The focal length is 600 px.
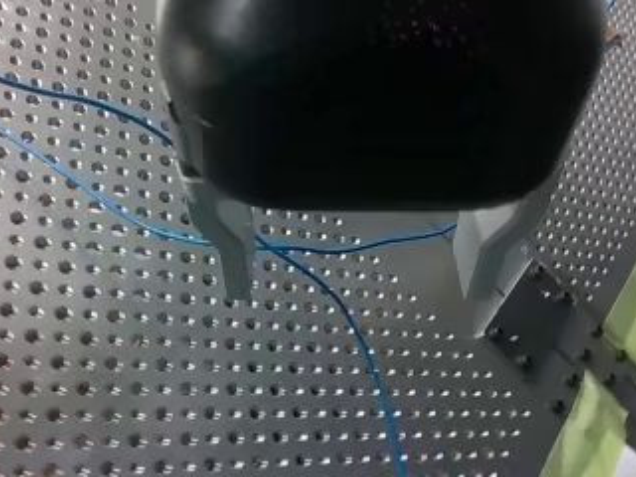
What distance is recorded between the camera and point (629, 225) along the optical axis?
596 millimetres

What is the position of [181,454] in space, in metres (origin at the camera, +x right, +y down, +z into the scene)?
(-0.077, 0.122, 0.338)

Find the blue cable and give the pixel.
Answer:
(354, 326)

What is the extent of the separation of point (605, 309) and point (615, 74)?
31.6cm

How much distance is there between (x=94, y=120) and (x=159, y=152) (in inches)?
1.82

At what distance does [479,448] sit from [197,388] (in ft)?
0.670

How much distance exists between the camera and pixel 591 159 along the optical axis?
24.24 inches

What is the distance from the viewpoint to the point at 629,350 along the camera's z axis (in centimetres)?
52.2

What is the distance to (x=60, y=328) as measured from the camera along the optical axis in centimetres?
34.0

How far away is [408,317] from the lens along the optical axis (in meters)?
0.442

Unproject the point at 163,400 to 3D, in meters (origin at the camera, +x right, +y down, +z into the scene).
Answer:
(-0.089, 0.094, 0.346)

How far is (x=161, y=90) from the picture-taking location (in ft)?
1.434

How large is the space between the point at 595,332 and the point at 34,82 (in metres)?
0.473

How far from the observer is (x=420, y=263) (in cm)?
46.9

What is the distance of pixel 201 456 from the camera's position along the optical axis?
0.342 metres

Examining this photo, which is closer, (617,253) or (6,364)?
(6,364)

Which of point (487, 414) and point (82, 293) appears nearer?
point (82, 293)

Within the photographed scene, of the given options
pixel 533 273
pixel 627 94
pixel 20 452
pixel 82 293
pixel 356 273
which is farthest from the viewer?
pixel 627 94
